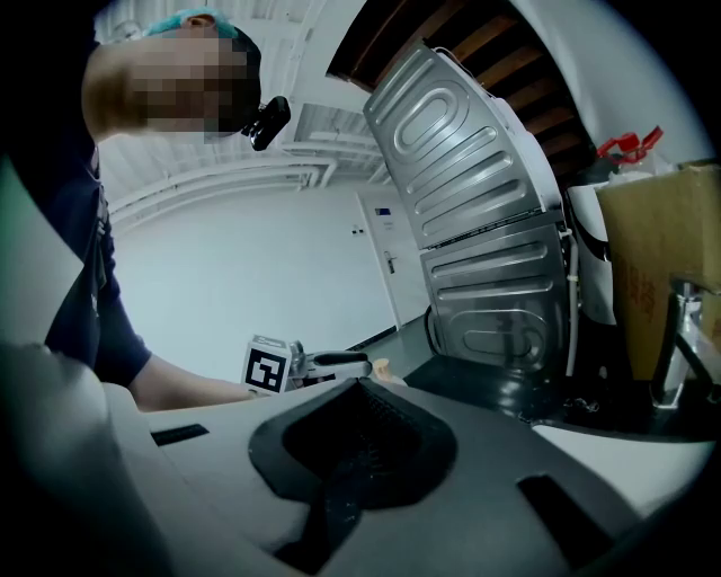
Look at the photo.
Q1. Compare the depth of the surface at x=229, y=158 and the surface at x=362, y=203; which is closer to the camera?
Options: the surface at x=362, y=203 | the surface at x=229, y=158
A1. the surface at x=229, y=158

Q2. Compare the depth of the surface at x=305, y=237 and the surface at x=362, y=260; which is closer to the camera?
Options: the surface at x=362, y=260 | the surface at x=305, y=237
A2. the surface at x=305, y=237

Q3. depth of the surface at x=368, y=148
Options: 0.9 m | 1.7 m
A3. 1.7 m

